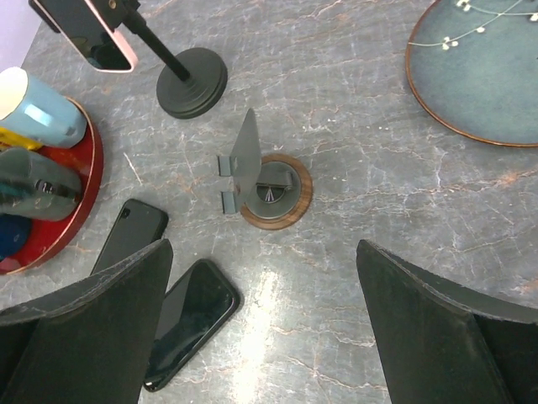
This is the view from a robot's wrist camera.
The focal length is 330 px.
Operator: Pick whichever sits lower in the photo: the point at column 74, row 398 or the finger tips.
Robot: The point at column 74, row 398
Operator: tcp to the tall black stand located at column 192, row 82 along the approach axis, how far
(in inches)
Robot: Around 13.6 in
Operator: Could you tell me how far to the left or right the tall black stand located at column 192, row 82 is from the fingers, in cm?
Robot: 10.2 cm left
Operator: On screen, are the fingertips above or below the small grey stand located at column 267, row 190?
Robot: Below
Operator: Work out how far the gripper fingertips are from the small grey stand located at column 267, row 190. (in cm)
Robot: Around 23.5 cm
